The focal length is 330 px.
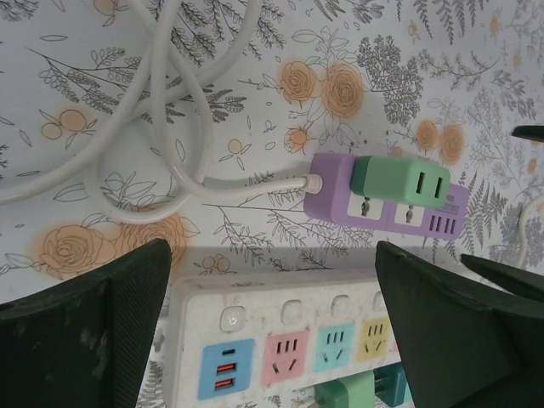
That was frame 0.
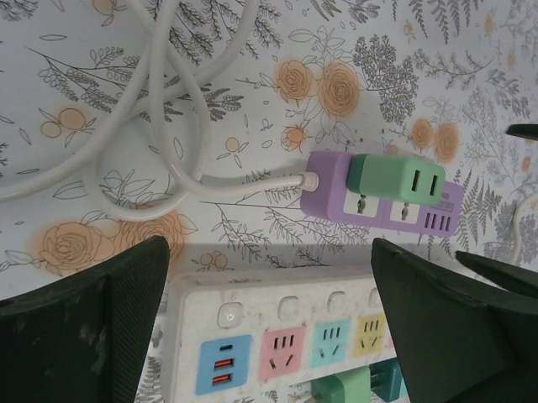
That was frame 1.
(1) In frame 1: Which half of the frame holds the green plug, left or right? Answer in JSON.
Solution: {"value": "right"}
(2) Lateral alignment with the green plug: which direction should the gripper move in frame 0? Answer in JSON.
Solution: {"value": "right"}
